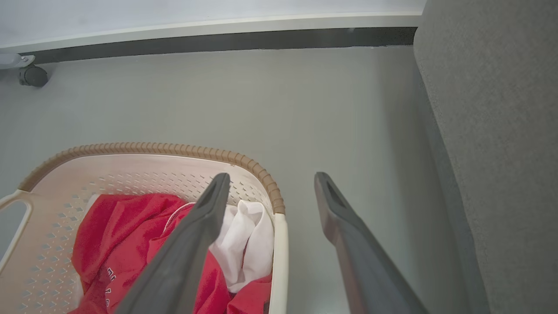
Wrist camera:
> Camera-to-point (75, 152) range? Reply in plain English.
Close to 22.0 cm.
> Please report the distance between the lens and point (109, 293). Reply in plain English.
23.6 cm, roughly.
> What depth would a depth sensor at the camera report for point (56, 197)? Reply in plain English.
Maybe 23.8 cm.
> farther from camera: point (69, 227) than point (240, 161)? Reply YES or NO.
YES.
